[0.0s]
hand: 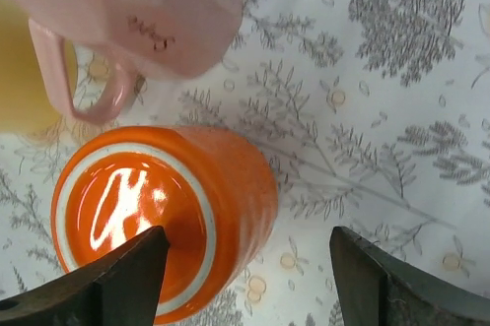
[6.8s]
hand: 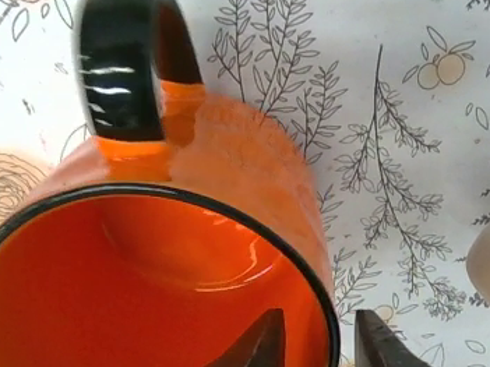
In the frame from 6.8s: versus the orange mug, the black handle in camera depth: closer
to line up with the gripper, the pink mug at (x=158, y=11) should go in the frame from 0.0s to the right.
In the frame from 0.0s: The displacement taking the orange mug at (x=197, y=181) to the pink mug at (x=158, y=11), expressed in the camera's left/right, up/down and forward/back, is 17mm to the left, 67mm up and 14mm forward.
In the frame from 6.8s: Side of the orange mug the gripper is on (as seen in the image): right
